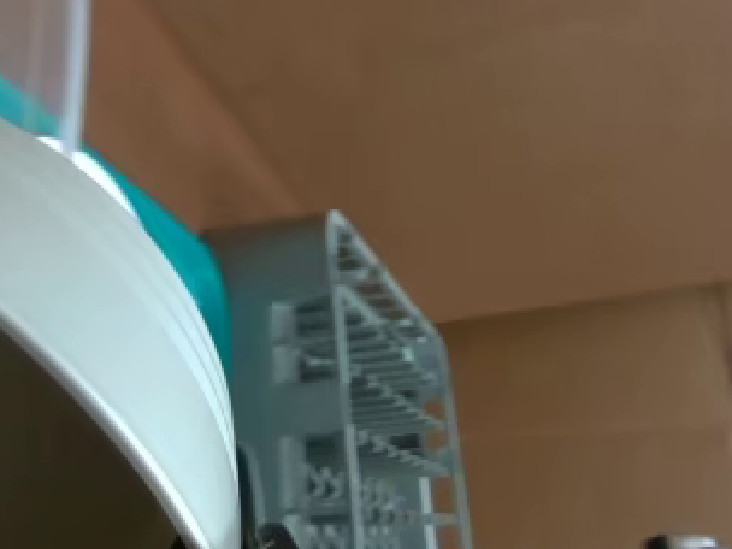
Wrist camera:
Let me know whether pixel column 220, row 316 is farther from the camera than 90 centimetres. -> no
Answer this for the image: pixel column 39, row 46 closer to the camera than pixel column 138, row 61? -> yes
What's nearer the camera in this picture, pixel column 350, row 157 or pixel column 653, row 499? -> Going with pixel column 350, row 157.
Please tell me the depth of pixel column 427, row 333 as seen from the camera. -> Somewhere near 93.8 centimetres.
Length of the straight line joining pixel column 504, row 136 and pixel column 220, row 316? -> Best guess: 36.7 centimetres.
